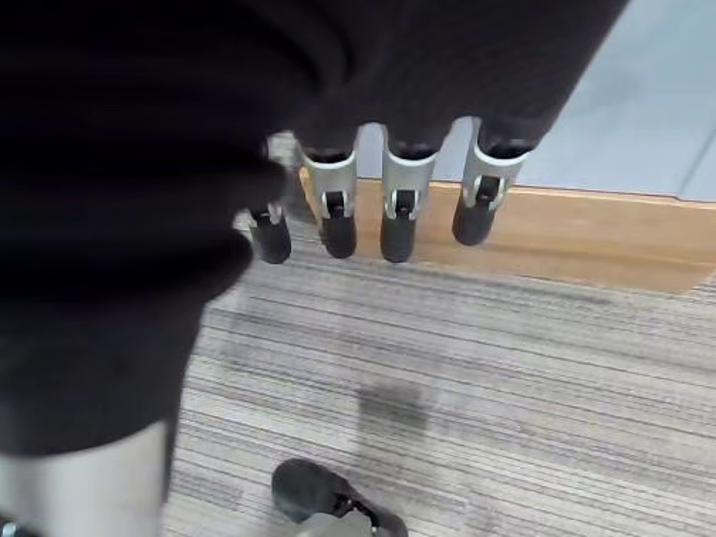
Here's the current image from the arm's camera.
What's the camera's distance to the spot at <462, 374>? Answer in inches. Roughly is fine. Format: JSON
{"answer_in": 23}
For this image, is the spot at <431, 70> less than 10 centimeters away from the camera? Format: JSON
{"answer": true}
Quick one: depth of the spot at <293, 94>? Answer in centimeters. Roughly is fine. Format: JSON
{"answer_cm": 7}
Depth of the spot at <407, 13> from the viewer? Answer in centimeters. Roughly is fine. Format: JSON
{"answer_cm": 7}
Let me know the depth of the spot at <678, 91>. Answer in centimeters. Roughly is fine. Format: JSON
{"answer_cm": 38}
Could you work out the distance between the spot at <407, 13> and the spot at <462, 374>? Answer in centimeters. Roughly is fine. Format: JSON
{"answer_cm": 57}
